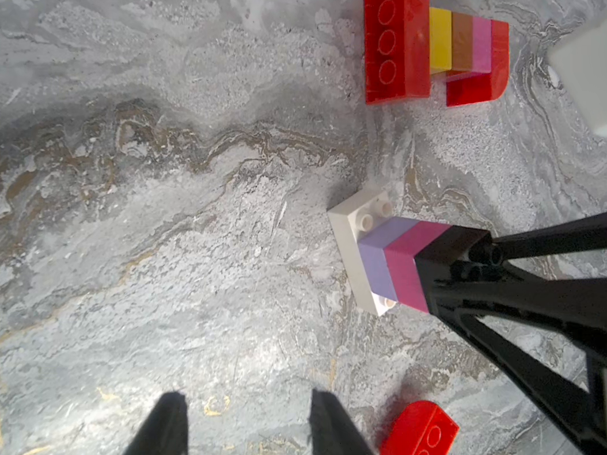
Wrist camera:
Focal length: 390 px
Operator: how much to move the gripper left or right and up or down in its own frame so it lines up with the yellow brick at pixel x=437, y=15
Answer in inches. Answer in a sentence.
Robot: To center the yellow brick at pixel x=437, y=15 on the tool axis, the gripper moves 4 inches to the right and 3 inches up.
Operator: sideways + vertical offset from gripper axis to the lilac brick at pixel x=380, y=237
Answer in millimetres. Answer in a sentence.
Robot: Aligning the claw with the lilac brick at pixel x=380, y=237 in the end effector's frame takes 72 millimetres to the right and 28 millimetres down.
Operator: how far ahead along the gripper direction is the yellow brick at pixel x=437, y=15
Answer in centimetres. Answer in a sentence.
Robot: The yellow brick at pixel x=437, y=15 lies ahead of the gripper tips, along the gripper axis, by 18 centimetres.
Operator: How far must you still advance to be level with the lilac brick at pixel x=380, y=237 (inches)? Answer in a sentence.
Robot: To be level with the lilac brick at pixel x=380, y=237, the gripper must still advance 5 inches.
